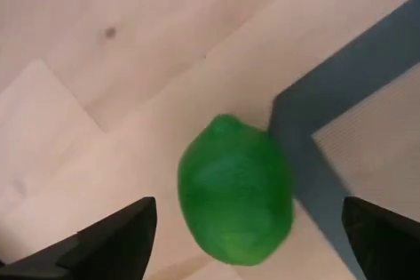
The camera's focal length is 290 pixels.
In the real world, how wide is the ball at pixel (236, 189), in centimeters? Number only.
5.0
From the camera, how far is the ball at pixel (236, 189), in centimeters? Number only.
11.2
